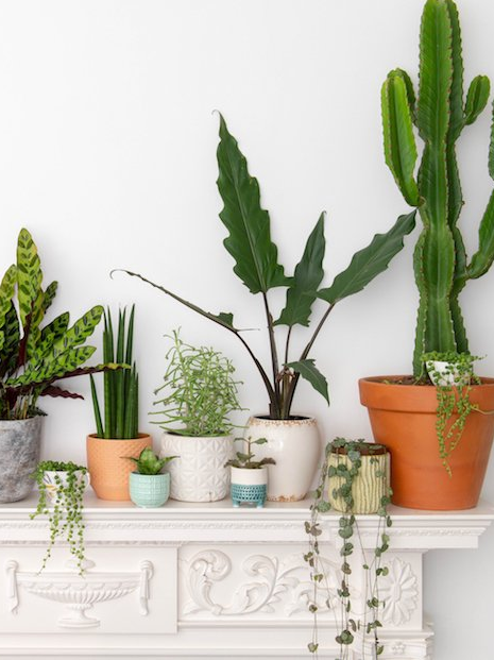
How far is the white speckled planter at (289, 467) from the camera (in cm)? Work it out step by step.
Endpoints: (291, 416), (291, 502)
Real size ≈ 17.1 cm
Apparent size = 502 − 416 = 86 px
Focal length ≈ 800 px
Distance from the camera = focal length × real size / apparent size = 800 × 17.1 / 86 = 159.1 cm
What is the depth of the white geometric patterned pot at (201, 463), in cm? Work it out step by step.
Endpoints: (160, 452), (234, 452)
Real size ≈ 14.8 cm
Apparent size = 234 − 160 = 74 px
Distance from the camera = focal length × real size / apparent size = 800 × 14.8 / 74 = 160.0 cm
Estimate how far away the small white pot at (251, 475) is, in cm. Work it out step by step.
Endpoints: (230, 476), (267, 476)
Real size ≈ 7.3 cm
Apparent size = 267 − 230 = 37 px
Distance from the camera = focal length × real size / apparent size = 800 × 7.3 / 37 = 157.8 cm
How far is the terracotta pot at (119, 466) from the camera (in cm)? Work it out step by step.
Endpoints: (120, 439), (120, 503)
Real size ≈ 12.8 cm
Apparent size = 503 − 439 = 64 px
Distance from the camera = focal length × real size / apparent size = 800 × 12.8 / 64 = 160.0 cm
